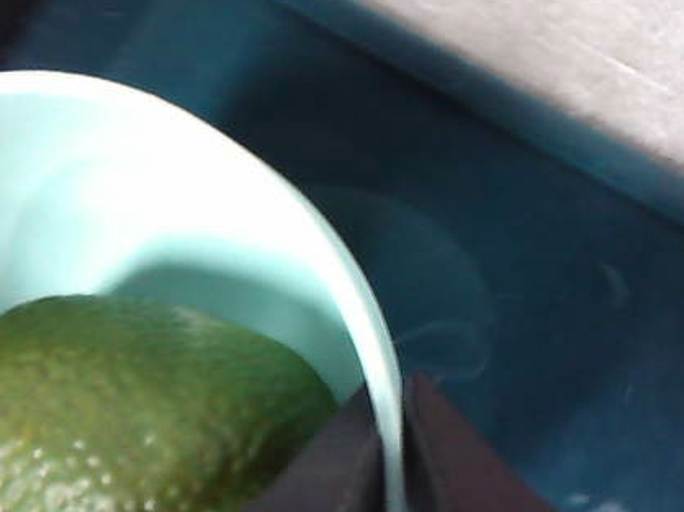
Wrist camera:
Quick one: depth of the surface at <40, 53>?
Around 219 millimetres.
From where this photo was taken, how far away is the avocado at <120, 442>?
About 121 millimetres.
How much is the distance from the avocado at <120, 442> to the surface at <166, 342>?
Just about 18 millimetres.
